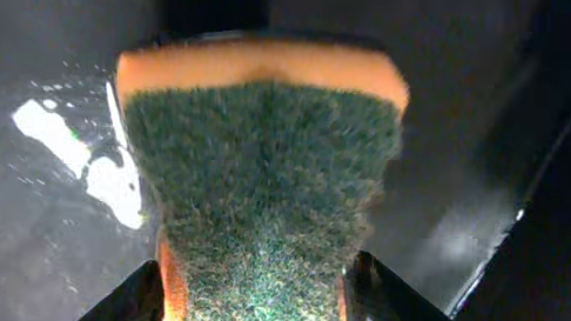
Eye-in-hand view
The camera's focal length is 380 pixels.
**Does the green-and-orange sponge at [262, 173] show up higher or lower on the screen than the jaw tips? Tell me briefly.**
In the image, the green-and-orange sponge at [262, 173] appears higher than the jaw tips.

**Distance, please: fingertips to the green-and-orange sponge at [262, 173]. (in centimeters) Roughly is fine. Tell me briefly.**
About 4 centimetres straight-line.

